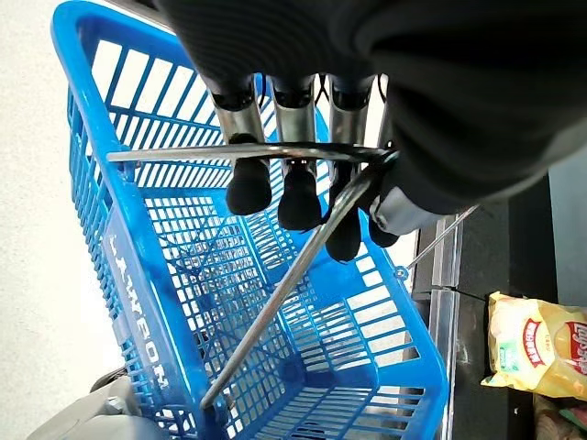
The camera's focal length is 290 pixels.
Which is the closer of the two, the spot at (x=240, y=182) or the spot at (x=348, y=80)? Reply in plain English. Answer: It's the spot at (x=348, y=80).
Quick one: depth of the spot at (x=249, y=54)? Reply in plain English. Answer: 0.073 m from the camera.
Give the depth of the spot at (x=292, y=379) relative to the camera. Reply in plain English. Answer: The camera is 0.417 m from the spot at (x=292, y=379).
Using depth, how far is the spot at (x=309, y=148) from the spot at (x=170, y=197)? Reply in plain English. Answer: Roughly 0.337 m in a straight line.
Is the spot at (x=170, y=197) nearer the camera than the spot at (x=365, y=110), or is it the reverse? Reply in plain English. Answer: The spot at (x=365, y=110) is nearer.
Tell me if the spot at (x=309, y=148) is beyond 0.2 m from the camera. Answer: No
